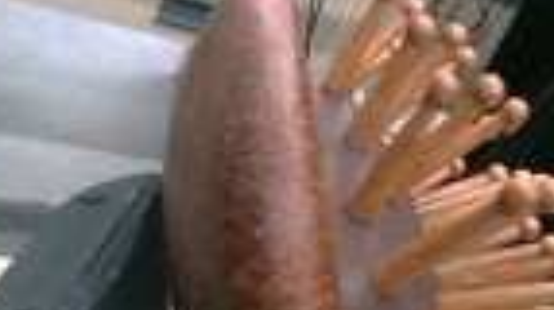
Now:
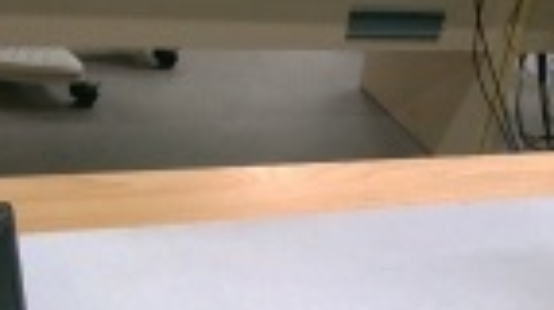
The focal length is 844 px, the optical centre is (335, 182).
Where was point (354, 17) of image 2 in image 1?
[167, 0]
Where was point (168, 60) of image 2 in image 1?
out of view
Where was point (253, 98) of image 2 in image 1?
[47, 56]
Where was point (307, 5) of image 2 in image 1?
out of view
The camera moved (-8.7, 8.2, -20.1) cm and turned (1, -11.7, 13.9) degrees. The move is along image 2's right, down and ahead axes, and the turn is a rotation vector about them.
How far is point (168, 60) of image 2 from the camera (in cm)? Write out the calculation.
In image 1: out of view, so can't triangulate
Depth by eye ≈ 225.4 cm
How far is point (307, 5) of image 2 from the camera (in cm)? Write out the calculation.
In image 1: out of view, so can't triangulate
Depth by eye ≈ 158.7 cm
